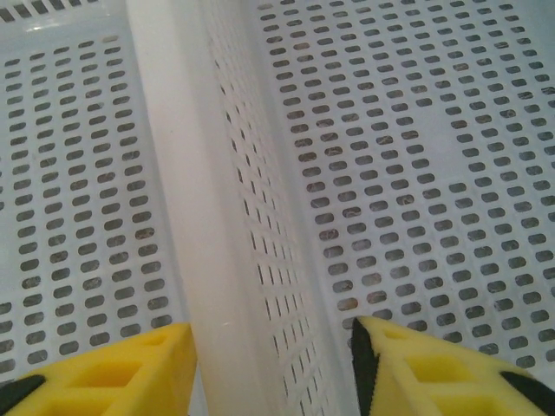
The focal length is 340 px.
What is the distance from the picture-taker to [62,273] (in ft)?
0.587

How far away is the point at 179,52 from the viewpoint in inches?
3.73

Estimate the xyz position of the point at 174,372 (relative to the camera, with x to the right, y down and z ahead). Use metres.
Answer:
(-0.022, 0.037, 0.076)

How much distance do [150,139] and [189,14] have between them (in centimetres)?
10.8

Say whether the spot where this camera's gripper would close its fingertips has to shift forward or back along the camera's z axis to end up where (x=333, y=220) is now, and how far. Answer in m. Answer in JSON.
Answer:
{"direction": "forward", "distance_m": 0.094}

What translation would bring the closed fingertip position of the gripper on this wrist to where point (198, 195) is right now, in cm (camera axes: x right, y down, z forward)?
(-2.2, -3.8, 0.0)

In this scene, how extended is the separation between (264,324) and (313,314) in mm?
81

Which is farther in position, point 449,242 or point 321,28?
point 321,28

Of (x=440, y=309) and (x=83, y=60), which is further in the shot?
(x=83, y=60)

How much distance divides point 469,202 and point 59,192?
231 millimetres

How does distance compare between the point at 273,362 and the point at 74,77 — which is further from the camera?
the point at 74,77

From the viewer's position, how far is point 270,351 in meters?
0.096

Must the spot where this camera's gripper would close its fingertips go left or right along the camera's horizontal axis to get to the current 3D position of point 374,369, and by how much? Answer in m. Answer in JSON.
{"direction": "right", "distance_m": 0.022}

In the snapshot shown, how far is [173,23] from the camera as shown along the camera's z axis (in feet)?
0.322

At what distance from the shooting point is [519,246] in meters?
0.184

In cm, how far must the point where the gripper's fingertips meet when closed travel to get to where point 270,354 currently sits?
0.7

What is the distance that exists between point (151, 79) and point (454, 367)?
0.330ft

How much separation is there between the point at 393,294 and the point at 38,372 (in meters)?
0.156

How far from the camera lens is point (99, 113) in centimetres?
20.2

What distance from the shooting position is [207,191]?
0.094m

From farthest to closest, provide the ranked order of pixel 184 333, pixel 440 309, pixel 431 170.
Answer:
1. pixel 431 170
2. pixel 440 309
3. pixel 184 333

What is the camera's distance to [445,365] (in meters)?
0.070

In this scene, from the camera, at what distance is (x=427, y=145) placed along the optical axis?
0.200 metres

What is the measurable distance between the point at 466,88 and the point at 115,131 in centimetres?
21.5

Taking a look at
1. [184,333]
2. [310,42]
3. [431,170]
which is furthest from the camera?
[310,42]

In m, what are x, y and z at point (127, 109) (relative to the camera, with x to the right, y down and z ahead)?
(-0.087, -0.059, 0.203)

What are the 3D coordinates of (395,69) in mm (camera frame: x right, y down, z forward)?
(77, -88, 213)
